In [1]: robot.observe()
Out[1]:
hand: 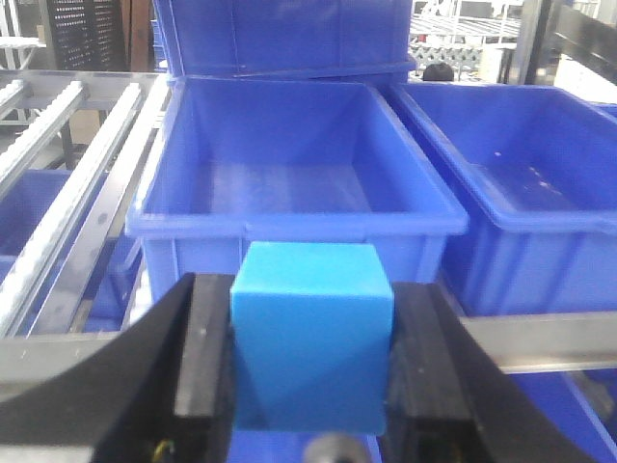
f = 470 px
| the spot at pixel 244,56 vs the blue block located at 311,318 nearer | blue block located at 311,318 |
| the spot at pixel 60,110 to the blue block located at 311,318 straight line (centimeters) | 121.6 |
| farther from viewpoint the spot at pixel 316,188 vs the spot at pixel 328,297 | spot at pixel 316,188 |
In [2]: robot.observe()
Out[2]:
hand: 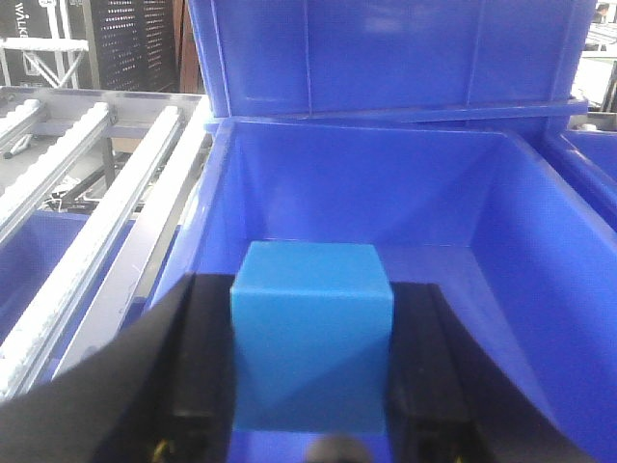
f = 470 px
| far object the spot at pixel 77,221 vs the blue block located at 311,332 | spot at pixel 77,221 |
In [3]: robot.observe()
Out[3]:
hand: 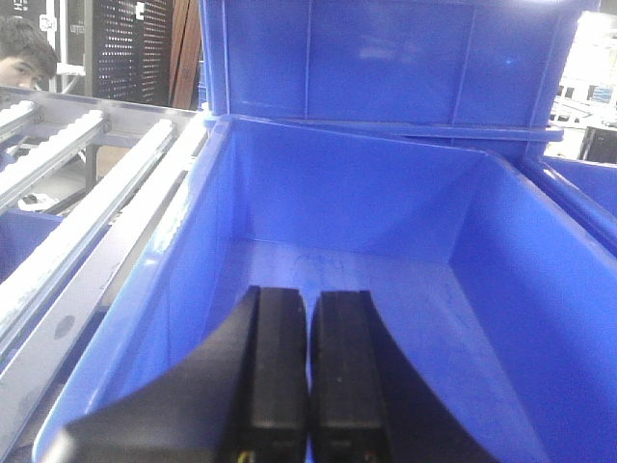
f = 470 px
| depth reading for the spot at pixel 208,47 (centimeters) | 57.6 |
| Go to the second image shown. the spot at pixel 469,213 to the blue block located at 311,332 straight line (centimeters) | 57.0 |
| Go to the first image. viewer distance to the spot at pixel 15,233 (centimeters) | 126.0 |
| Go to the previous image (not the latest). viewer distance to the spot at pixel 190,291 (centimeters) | 10.5 |
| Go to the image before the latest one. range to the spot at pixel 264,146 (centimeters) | 58.4 |
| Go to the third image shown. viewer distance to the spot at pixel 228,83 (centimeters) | 59.8 |
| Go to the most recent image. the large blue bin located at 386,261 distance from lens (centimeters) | 65.4 |
